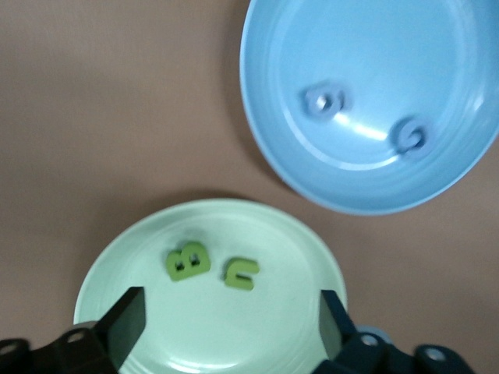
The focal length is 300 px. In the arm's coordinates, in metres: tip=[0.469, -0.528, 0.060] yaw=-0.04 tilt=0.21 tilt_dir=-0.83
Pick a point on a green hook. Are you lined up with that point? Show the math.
Green hook: at (238, 273)
Going straight down, the gripper lands at: (225, 256)
Gap right in the picture ≈ 0.010 m
Gap up in the picture ≈ -0.016 m
Picture right, in the arm's axes = (cos(yaw), sin(yaw)) = (cos(-0.04), sin(-0.04)) = (0.999, -0.040)
Picture up, in the arm's axes = (-sin(yaw), cos(yaw)) = (0.040, 0.999)
Move = gap right × picture right + gap up × picture up = 0.010 × (0.999, -0.040) + (-0.016) × (0.040, 0.999) = (0.009, -0.016) m
Goal = tip + move = (0.469, -0.528) + (0.009, -0.016) = (0.478, -0.544) m
Length of the move = √(0.009² + (-0.016)²) = 0.018 m
Lined up (within 0.02 m)? 0.018 < 0.02, so yes
